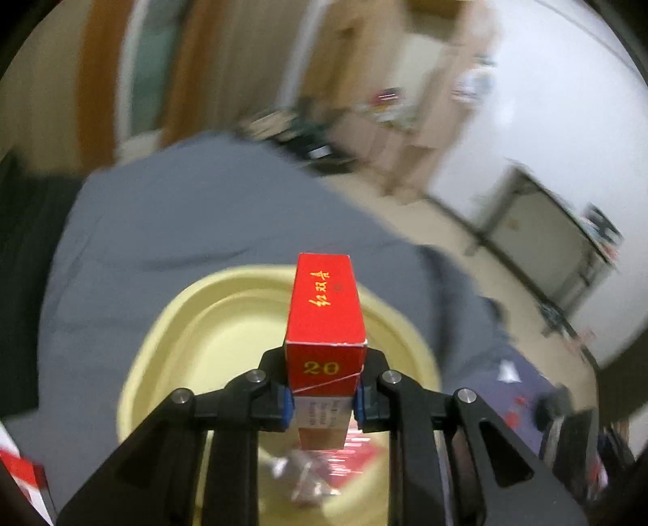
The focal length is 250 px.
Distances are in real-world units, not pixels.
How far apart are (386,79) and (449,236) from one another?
134.2 centimetres

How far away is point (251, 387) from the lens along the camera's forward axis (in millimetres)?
74

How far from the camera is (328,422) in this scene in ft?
0.31

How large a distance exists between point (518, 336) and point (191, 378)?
1.53m

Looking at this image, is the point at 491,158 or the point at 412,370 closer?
the point at 412,370

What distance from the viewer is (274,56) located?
133.0 centimetres

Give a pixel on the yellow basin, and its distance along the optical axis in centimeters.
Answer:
[170, 344], 17.1 centimeters

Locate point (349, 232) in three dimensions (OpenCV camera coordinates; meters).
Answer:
(0.048, -0.054, 0.373)

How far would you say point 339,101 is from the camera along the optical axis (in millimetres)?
1446

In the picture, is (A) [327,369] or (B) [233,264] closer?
(A) [327,369]

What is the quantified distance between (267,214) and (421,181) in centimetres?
157.3

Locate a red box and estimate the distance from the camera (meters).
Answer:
[326,316], 0.079 meters

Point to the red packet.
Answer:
(344, 465)

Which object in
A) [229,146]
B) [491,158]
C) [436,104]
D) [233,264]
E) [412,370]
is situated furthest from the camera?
[491,158]

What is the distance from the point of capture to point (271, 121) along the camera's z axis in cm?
152.4

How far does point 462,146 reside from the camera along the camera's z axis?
1.50m

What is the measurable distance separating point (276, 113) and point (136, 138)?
113.9 centimetres

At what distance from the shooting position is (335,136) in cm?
178.2

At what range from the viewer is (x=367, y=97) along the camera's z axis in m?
1.59

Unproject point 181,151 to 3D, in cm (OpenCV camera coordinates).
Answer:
(-27.8, -23.8, 41.1)
